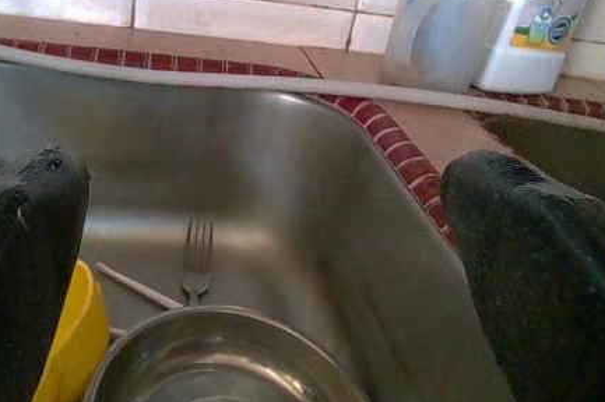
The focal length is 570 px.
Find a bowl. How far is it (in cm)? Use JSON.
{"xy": [208, 390], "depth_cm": 33.5}
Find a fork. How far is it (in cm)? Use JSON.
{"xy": [199, 232], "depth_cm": 44.9}
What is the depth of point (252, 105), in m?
0.41
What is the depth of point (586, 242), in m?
0.07
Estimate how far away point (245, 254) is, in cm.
44.0
